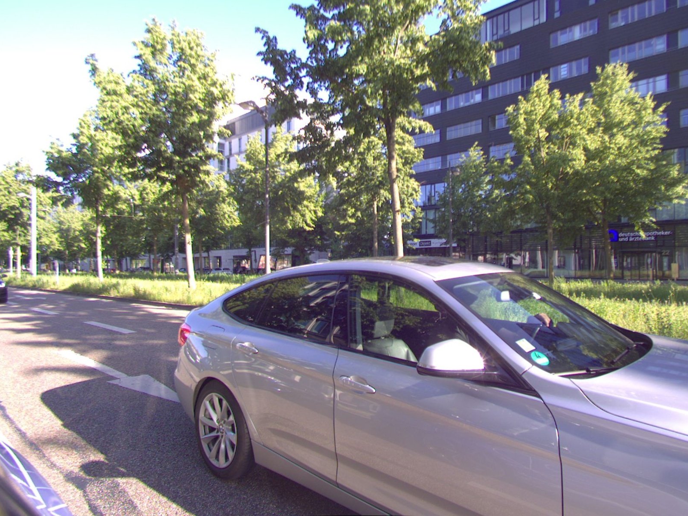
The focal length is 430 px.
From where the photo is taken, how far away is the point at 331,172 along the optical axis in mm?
12009

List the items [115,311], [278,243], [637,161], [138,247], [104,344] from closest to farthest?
[104,344]
[115,311]
[637,161]
[278,243]
[138,247]

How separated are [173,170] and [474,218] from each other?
22.8 m

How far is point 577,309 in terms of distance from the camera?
2.72 m

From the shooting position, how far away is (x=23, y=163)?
38.3 metres

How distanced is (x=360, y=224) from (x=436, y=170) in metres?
17.8

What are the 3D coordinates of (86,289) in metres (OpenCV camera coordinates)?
(-13.10, 1.57, 22.47)

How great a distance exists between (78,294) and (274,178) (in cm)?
1440

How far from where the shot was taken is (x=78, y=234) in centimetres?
6758

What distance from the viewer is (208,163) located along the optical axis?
52.7 feet

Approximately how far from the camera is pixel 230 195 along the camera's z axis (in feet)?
106

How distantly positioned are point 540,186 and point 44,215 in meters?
38.9

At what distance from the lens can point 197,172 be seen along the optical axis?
643 inches

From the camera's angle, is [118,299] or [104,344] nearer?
[104,344]

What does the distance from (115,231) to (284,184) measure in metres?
31.8

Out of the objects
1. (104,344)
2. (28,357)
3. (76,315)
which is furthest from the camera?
(76,315)

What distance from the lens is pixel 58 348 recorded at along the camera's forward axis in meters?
8.23

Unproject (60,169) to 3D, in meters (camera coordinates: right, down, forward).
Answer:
(-14.34, -4.37, 22.36)

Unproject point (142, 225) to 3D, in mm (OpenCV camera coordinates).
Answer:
(-21065, -3318, 45963)

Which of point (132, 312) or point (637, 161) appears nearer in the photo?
point (132, 312)

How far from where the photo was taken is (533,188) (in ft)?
59.7

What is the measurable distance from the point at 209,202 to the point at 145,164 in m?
21.2

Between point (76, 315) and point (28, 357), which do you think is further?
point (76, 315)
